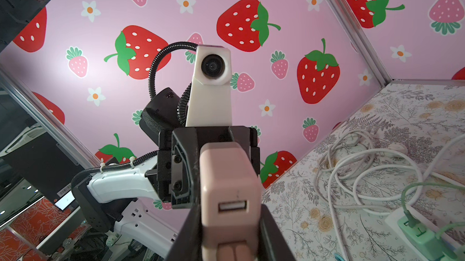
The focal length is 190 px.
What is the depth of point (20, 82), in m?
0.65
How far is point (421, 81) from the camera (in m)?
0.58
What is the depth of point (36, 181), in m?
0.71
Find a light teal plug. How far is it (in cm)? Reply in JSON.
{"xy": [429, 245], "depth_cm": 25.3}
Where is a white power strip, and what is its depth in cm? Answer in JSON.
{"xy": [392, 218], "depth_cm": 33.6}
